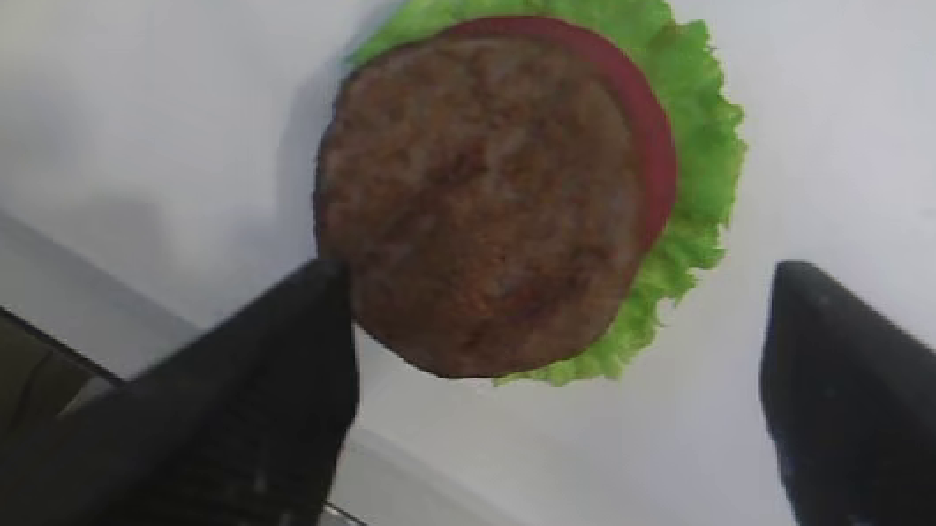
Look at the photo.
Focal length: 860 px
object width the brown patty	3 in
